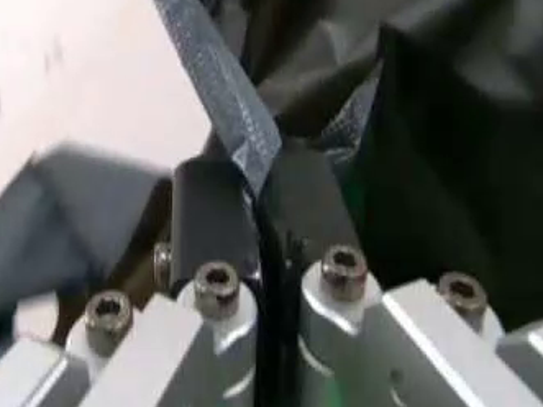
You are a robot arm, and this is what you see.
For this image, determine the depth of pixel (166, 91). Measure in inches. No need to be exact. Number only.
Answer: 21
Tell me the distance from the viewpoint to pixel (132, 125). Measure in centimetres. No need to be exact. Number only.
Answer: 55
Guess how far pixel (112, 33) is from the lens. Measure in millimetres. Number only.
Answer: 540
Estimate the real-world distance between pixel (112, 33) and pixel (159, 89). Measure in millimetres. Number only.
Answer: 71
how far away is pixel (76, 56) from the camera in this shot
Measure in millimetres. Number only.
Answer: 556
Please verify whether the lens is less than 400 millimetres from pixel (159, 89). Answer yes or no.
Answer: No
